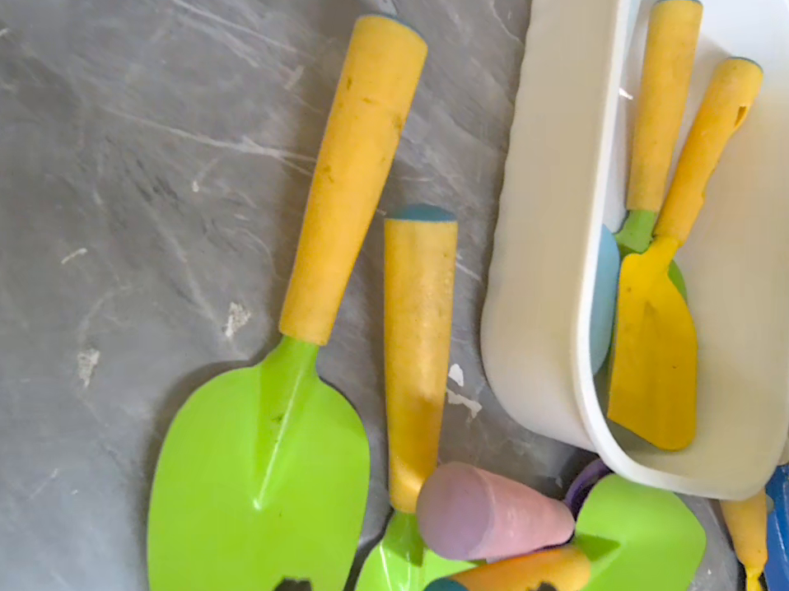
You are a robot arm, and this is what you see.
Which edge should a side-to-side scan start from, left or right, if the shovel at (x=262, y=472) is meant to come ahead of the pale handle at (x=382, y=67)?
Answer: left
If I put my fingers on the left side of the shovel, from the camera's view, are they between the shovel and the pale handle?
Answer: no
